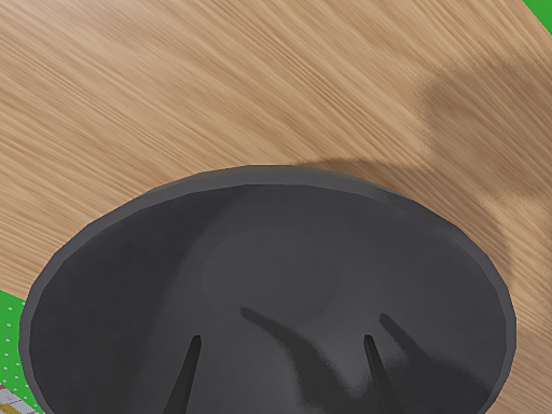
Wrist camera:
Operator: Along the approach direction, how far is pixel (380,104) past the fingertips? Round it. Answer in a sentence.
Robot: Looking down the gripper's axis, the fingertips are behind pixel (380,104) by 3 cm.
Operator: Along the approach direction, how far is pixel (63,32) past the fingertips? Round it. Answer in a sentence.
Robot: Looking down the gripper's axis, the fingertips are behind pixel (63,32) by 3 cm.
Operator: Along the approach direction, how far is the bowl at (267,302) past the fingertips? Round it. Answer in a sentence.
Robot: Looking down the gripper's axis, the fingertips are behind the bowl at (267,302) by 3 cm.
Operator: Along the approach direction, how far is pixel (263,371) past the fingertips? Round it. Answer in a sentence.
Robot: Looking down the gripper's axis, the fingertips are behind pixel (263,371) by 2 cm.
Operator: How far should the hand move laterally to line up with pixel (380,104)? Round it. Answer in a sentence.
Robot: The TCP must translate sideways to align with pixel (380,104), by 4 cm to the right.
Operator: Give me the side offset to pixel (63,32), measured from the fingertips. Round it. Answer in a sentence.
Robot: Taken left-right from the claw, pixel (63,32) is located 7 cm to the left.
